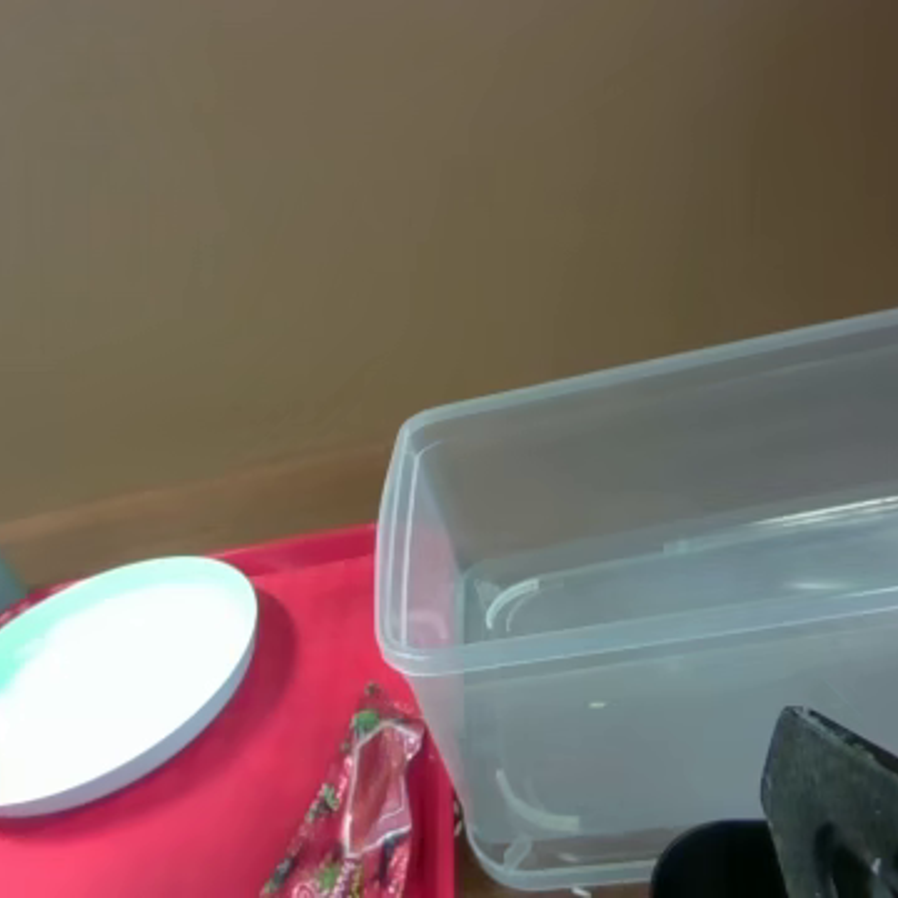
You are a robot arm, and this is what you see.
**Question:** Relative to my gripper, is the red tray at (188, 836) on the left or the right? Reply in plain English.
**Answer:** Easy: left.

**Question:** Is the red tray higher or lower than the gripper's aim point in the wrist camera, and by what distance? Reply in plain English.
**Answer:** You need 21.2 centimetres down.

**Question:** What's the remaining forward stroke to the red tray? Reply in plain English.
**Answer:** That'd be 16.2 centimetres.

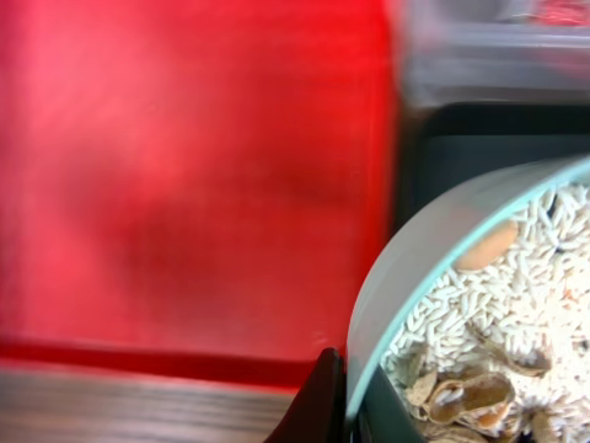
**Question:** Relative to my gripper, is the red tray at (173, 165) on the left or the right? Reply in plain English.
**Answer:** Easy: left.

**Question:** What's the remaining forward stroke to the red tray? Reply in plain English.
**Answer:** That'd be 17.4 centimetres.

